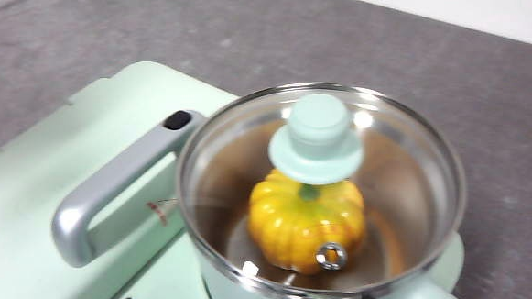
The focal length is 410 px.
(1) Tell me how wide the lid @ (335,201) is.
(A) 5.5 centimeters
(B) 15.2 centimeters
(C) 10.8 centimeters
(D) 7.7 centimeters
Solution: (B) 15.2 centimeters
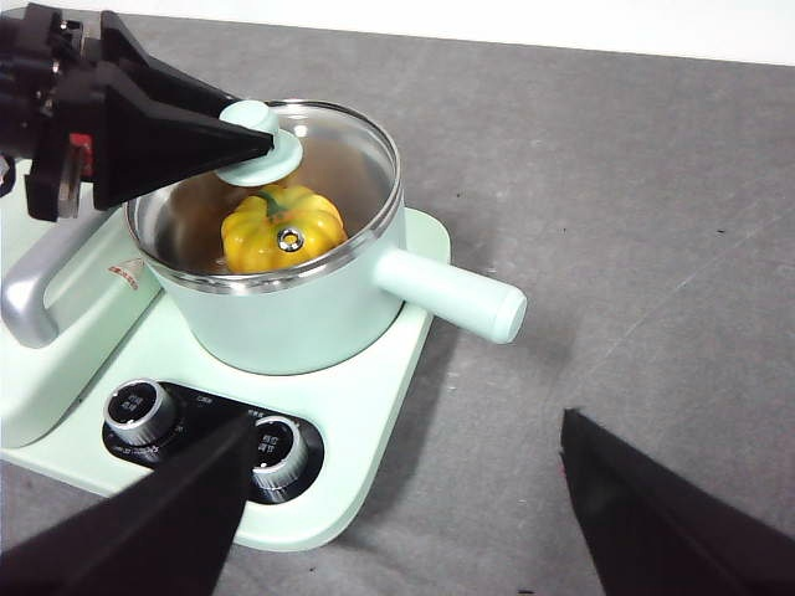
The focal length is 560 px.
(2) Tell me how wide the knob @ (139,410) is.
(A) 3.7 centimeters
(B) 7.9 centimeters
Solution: (A) 3.7 centimeters
